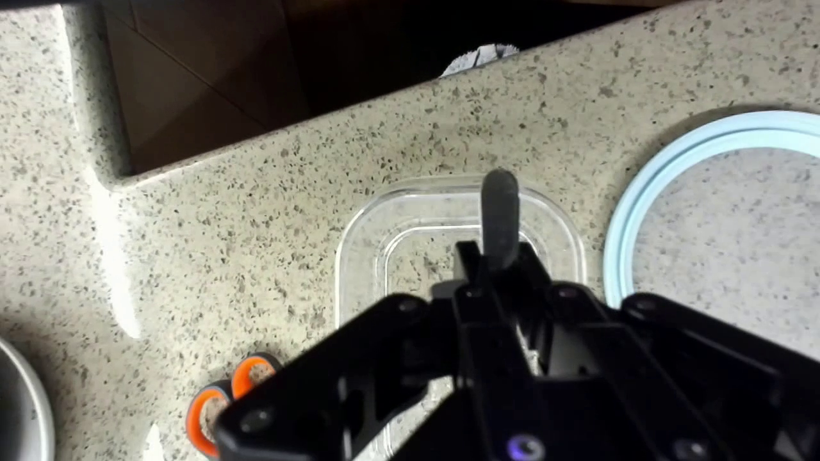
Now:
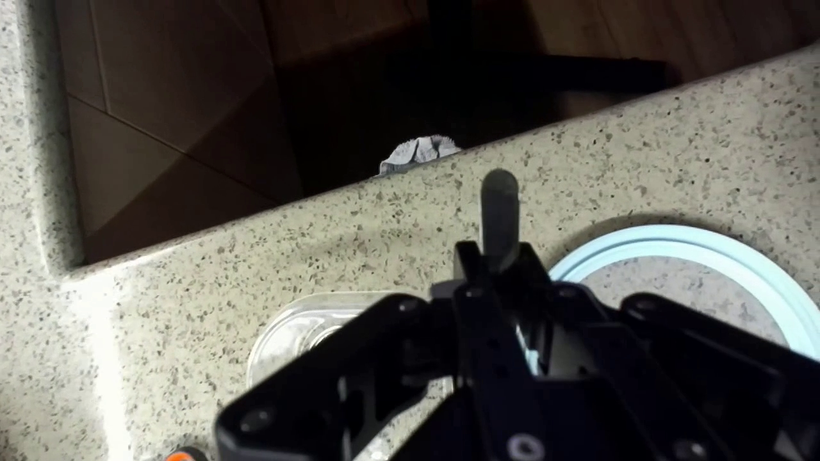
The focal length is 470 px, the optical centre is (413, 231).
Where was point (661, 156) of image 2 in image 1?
[765, 43]
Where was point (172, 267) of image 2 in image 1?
[232, 172]
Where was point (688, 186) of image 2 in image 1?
[794, 74]
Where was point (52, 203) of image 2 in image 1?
[96, 108]
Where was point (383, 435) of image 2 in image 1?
moved
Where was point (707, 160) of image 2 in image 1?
[815, 46]
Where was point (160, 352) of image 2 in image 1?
[224, 259]
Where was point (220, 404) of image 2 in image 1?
[291, 312]
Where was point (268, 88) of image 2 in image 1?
[282, 31]
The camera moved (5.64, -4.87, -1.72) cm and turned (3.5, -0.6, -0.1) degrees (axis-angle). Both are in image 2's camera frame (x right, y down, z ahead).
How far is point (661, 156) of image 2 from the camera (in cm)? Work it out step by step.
Match in image 1: (765, 43)
Lens distortion: small
Corrected for the turn = (765, 43) rotated by (-3.5, 0.6, 0.1) degrees = (765, 75)
Parallax in x = 765 - 661 = 104 px
Pixels from centre = 765 - 413 = 352 px
Depth = (focal length * move right - pixels from centre * move ahead) / parallax = (470 * 5.64 - 352 * (-1.72)) / 104 = (2650.8 - (-605.44)) / 104 = 3256.24 / 104 = 31.3 cm
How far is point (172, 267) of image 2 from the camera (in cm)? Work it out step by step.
Match in image 1: (232, 172)
Lens distortion: small
Corrected for the turn = (232, 172) rotated by (-3.5, 0.6, 0.1) degrees = (239, 201)
Parallax in x = 239 - 172 = 67 px
Pixels from centre = 239 - 413 = -174 px
Depth = (focal length * move right - pixels from centre * move ahead) / parallax = (470 * 5.64 - (-174) * (-1.72)) / 67 = (2650.8 - 299.28) / 67 = 2351.52 / 67 = 35.1 cm
